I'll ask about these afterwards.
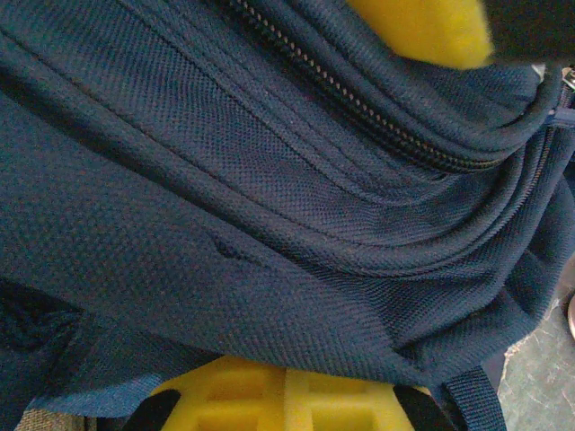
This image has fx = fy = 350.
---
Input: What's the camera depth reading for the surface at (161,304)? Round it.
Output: 6cm
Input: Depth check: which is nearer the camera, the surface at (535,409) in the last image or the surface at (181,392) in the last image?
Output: The surface at (181,392) in the last image
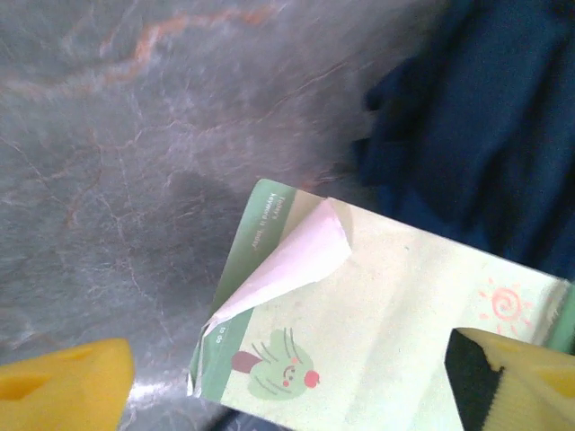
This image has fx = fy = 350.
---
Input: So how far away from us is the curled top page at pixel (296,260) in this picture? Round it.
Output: 13cm
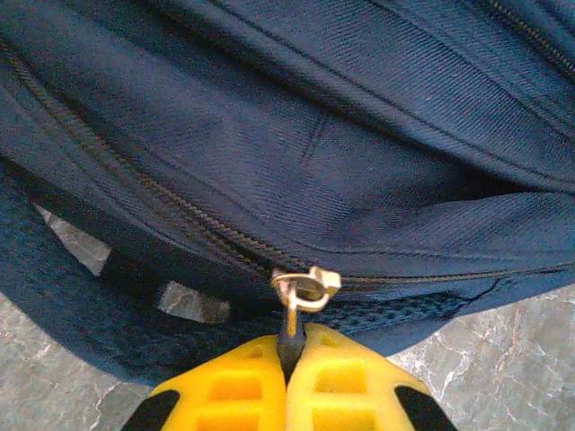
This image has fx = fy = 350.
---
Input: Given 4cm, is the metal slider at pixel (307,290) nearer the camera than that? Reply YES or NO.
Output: NO
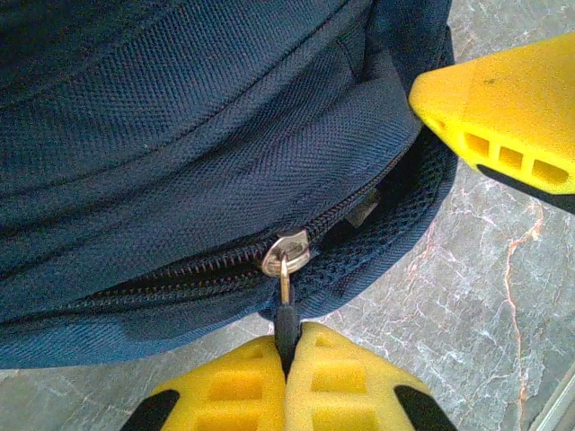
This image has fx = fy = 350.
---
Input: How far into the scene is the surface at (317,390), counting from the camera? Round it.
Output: 7cm
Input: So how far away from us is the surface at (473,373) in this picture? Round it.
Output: 18cm
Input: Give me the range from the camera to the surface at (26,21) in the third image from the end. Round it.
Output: 14cm
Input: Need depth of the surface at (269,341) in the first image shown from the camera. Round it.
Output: 6cm
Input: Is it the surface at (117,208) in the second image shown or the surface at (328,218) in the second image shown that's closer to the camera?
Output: The surface at (328,218) in the second image shown
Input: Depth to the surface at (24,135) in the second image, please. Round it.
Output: 14cm
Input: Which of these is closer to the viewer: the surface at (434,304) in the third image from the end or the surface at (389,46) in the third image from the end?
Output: The surface at (434,304) in the third image from the end
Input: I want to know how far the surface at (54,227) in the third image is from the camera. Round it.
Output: 13cm
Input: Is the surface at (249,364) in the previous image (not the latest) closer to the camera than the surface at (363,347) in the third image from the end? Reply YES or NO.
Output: YES
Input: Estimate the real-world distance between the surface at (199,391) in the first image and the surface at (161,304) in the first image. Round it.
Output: 2cm
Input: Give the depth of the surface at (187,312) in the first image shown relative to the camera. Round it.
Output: 6cm
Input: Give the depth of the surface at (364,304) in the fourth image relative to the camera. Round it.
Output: 17cm
